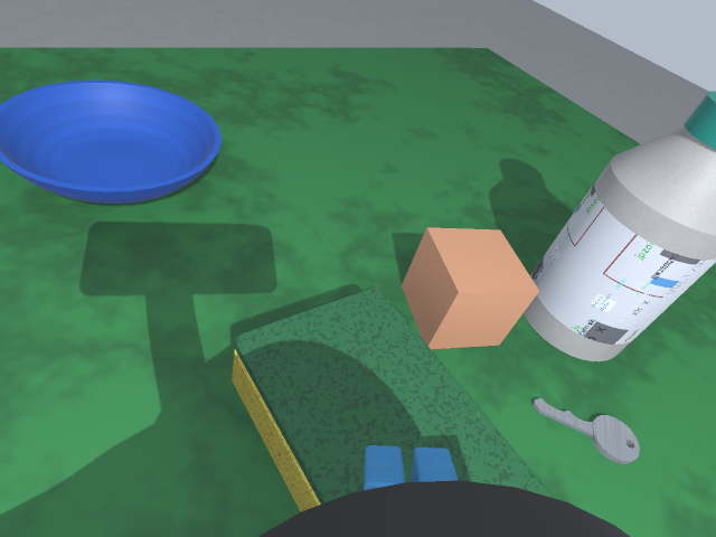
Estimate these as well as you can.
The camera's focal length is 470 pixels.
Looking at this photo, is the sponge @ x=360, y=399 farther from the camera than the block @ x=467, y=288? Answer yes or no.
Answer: no
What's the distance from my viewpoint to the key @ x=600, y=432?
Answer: 8.1 in
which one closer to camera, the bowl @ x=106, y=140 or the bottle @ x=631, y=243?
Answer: the bottle
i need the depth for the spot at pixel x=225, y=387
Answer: 7.2 in
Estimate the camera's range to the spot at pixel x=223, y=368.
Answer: 7.4 in
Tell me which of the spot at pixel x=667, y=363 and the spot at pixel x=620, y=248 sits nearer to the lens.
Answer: the spot at pixel x=620, y=248
